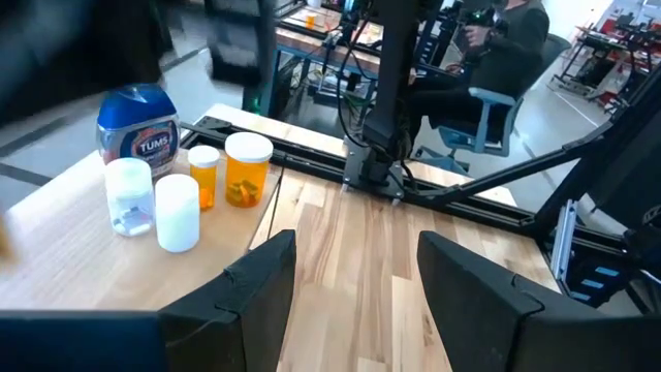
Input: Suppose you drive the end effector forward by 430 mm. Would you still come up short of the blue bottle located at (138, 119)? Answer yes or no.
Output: no
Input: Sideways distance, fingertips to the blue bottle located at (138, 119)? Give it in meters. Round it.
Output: 0.19 m left
